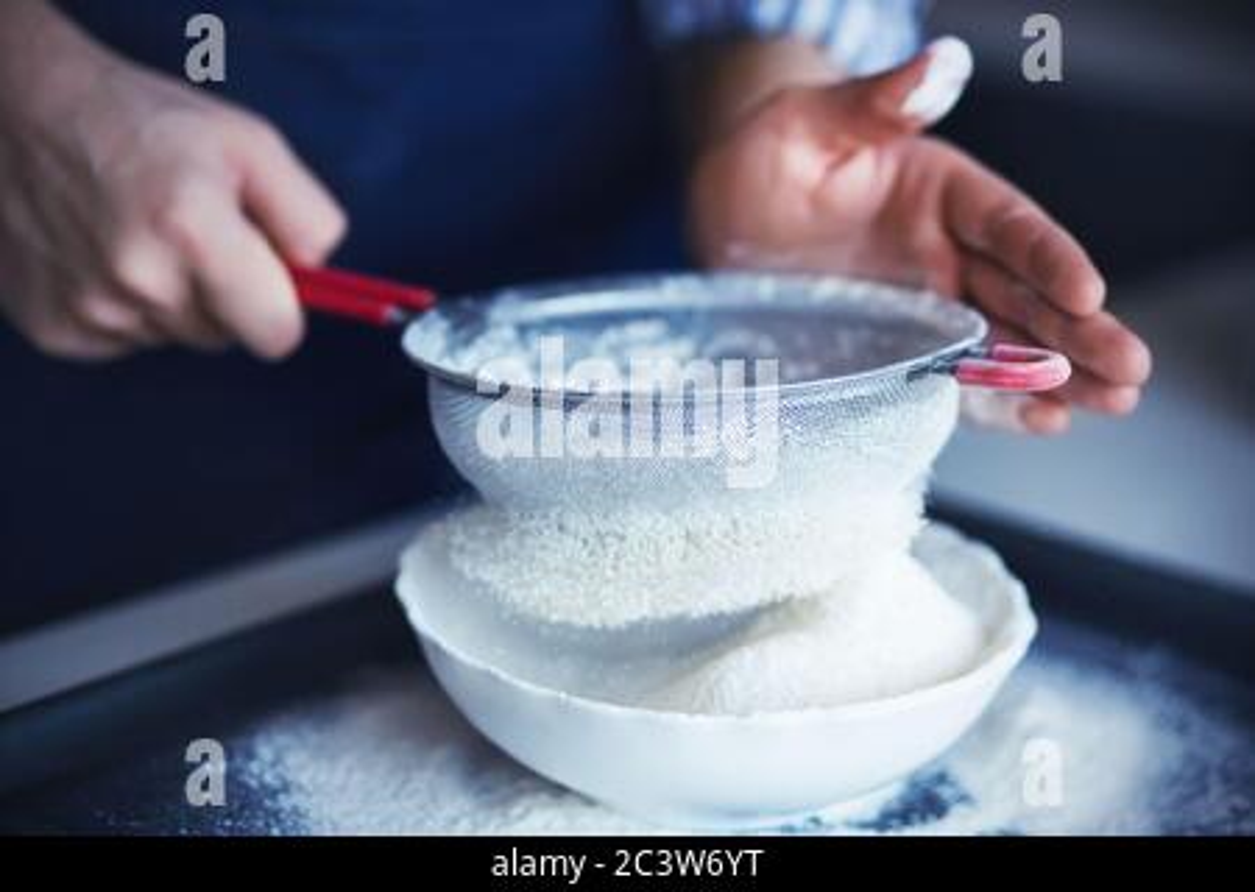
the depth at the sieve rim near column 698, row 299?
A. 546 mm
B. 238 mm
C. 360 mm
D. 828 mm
D

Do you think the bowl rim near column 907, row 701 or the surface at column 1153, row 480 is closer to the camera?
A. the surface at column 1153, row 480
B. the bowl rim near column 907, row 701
B

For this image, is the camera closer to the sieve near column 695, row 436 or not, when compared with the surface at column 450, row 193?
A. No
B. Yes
B

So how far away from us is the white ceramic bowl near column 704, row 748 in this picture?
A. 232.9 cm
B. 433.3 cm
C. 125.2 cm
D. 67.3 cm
D

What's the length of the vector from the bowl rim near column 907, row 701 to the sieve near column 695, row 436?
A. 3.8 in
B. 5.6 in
A

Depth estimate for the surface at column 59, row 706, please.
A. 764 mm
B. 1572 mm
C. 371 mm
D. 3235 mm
A

